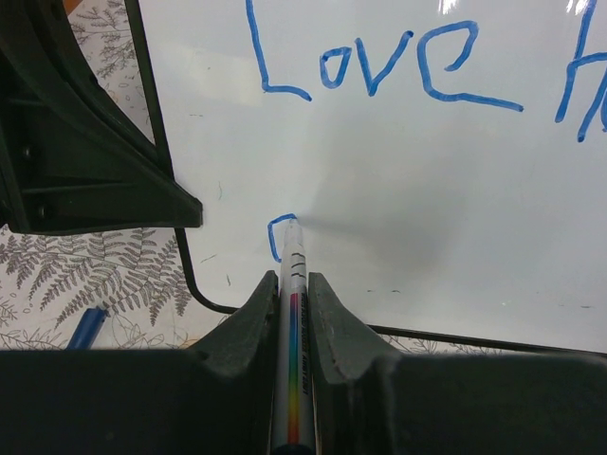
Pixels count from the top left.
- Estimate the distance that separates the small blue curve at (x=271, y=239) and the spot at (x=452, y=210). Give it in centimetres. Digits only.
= 8.9
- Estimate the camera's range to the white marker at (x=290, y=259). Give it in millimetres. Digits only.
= 165
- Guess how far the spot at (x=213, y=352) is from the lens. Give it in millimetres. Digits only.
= 77
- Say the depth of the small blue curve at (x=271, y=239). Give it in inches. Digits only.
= 8.4
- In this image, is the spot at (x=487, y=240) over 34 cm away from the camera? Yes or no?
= no
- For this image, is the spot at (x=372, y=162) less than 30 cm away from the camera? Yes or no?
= yes
